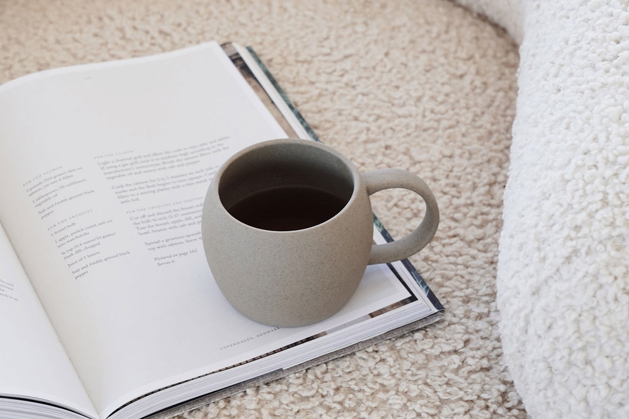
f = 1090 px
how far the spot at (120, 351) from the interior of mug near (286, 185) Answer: 12.7 centimeters
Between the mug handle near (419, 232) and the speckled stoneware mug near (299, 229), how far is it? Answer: 6.7 centimeters
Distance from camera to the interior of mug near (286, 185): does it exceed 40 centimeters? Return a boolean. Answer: true
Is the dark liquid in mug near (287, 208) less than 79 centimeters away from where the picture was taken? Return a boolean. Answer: true
